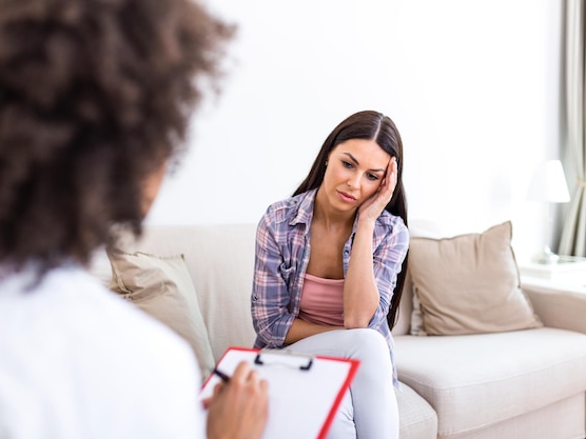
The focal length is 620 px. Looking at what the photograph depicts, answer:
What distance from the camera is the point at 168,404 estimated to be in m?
0.52

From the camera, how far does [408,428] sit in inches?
68.2

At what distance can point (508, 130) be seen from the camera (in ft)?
11.8

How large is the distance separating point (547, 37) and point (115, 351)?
3.88 m

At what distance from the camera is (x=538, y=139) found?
3757 millimetres

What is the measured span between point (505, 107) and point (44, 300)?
136 inches

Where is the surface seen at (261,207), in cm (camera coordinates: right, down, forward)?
(-13, -5, 259)

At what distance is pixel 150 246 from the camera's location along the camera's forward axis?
1949 millimetres

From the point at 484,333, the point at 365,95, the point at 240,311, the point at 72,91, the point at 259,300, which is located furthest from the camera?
the point at 365,95

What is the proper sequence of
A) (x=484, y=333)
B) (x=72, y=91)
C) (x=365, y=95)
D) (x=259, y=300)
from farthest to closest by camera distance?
1. (x=365, y=95)
2. (x=484, y=333)
3. (x=259, y=300)
4. (x=72, y=91)

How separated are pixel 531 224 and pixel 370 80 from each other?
1531 mm

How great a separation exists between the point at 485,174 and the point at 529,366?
1596mm

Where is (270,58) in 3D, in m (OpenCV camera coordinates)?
(-0.09, -0.66, 2.55)

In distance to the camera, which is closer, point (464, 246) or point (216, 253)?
point (216, 253)

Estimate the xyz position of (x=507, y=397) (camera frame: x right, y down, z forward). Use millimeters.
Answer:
(692, 575, 2001)

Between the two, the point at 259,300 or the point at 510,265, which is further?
the point at 510,265

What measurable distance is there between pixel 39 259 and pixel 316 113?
7.51 ft

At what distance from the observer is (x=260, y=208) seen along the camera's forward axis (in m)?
2.58

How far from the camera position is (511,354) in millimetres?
2132

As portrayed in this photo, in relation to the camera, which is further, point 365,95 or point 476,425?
point 365,95

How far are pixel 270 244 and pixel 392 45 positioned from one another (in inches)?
64.1

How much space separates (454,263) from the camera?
98.8 inches

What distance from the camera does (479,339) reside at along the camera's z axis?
2331 millimetres
